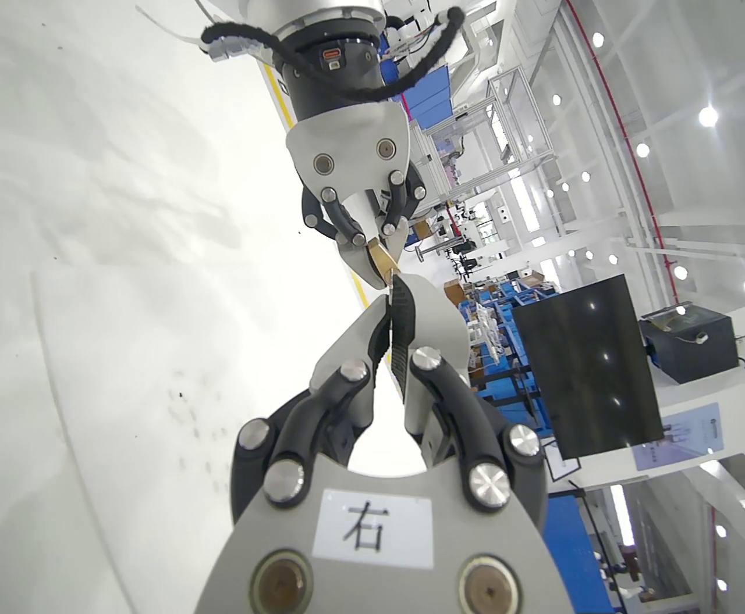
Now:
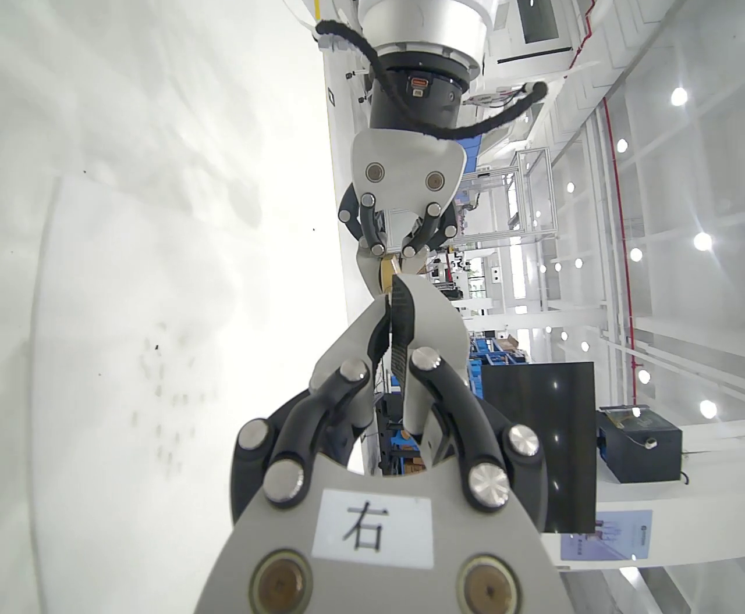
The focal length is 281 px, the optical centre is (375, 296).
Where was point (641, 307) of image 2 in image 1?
[661, 204]
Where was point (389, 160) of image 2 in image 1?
[334, 145]
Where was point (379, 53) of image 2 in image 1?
[280, 38]
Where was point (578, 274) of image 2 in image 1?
[588, 187]
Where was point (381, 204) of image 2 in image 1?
[343, 193]
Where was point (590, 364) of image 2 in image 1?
[621, 277]
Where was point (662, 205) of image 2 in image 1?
[656, 90]
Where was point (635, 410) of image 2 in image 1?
[679, 309]
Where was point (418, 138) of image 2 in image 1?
[353, 111]
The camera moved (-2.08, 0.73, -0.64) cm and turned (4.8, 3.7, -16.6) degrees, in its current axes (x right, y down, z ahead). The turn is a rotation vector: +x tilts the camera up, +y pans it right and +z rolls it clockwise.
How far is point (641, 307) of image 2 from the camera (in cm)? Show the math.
Same point in image 1: (661, 204)
Lens distortion: too large to triangulate
Estimated depth ≈ 414.6 cm
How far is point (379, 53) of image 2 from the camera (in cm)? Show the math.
Same point in image 1: (280, 38)
Lens distortion: too large to triangulate
Estimated depth ≈ 15.2 cm
